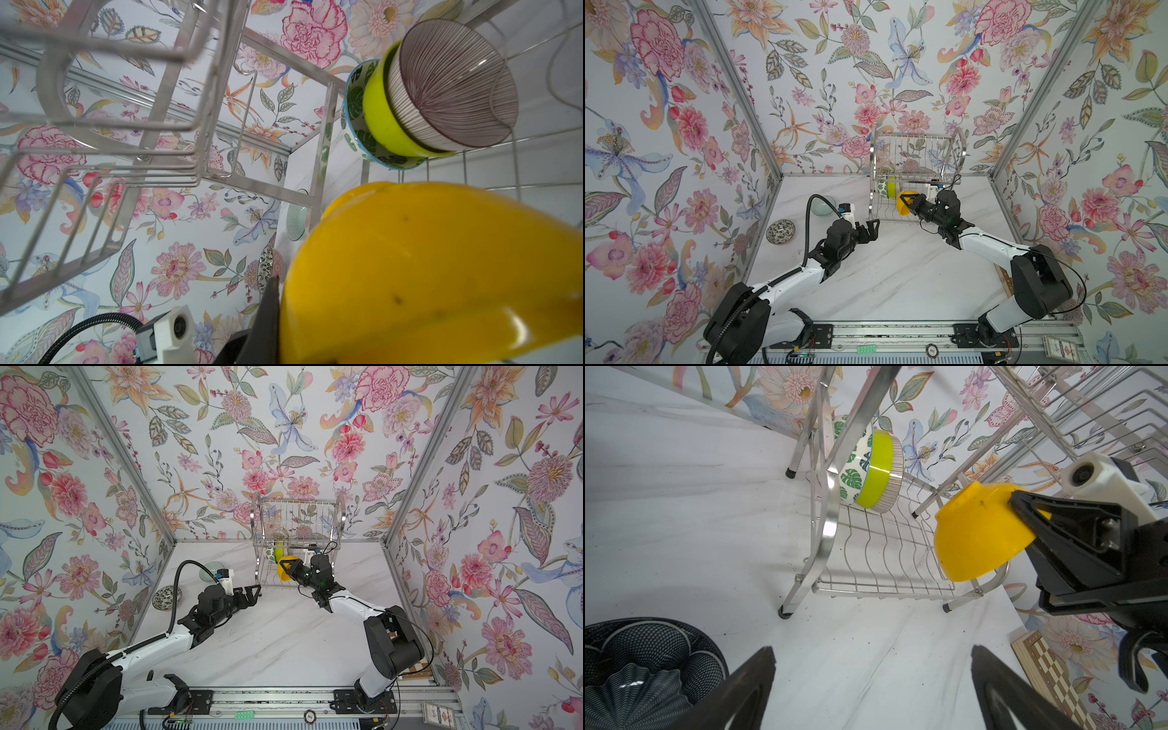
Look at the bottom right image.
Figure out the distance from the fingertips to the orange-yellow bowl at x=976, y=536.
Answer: 14.0 cm
